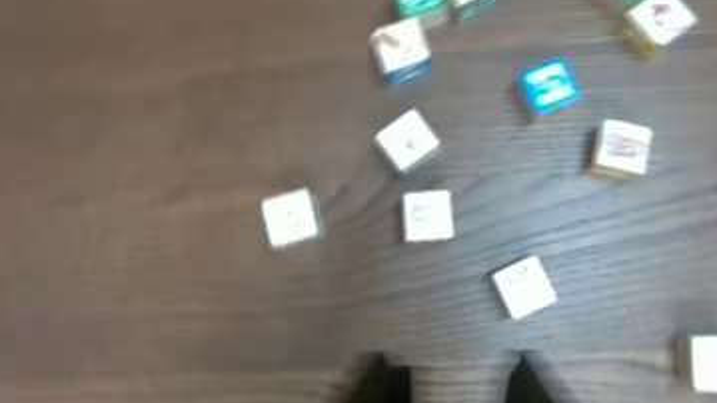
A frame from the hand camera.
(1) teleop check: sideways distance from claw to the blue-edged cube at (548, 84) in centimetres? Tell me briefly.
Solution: About 7.4 centimeters to the right.
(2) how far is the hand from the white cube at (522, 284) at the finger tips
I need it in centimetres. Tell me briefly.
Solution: My estimate: 31.2 centimeters.
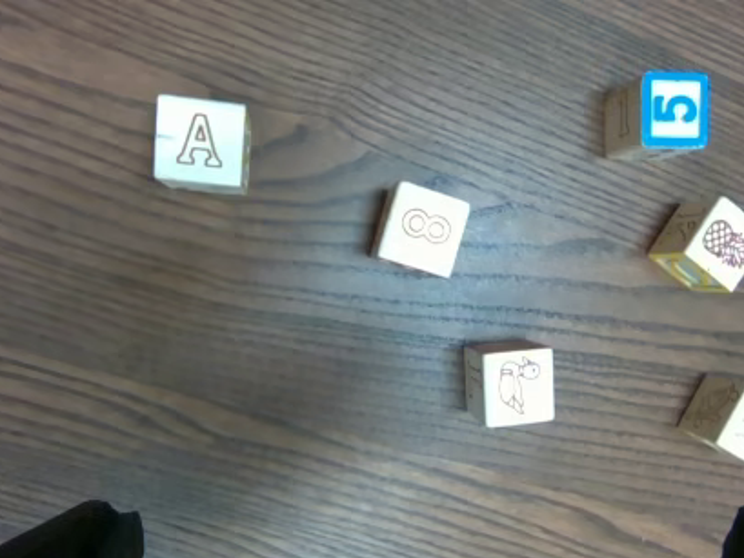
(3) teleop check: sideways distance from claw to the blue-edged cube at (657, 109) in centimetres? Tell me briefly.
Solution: About 10.0 centimeters to the right.
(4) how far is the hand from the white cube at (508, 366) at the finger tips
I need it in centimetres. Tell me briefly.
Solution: My estimate: 14.9 centimeters.
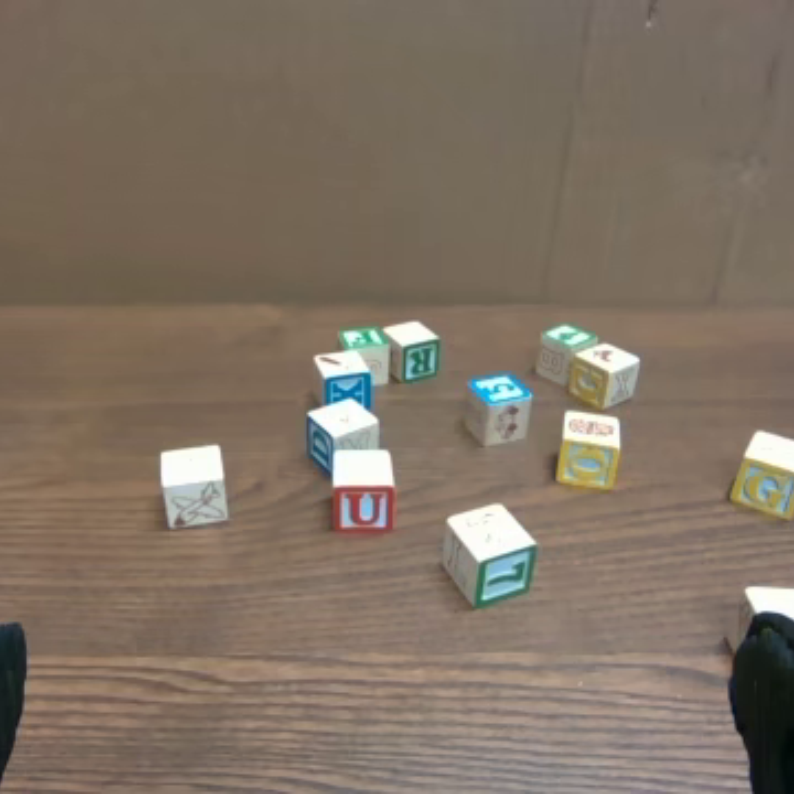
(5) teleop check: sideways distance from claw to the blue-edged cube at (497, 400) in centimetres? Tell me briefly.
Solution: About 8.5 centimeters to the right.
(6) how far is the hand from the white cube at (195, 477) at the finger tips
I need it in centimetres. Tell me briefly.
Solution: My estimate: 27.2 centimeters.
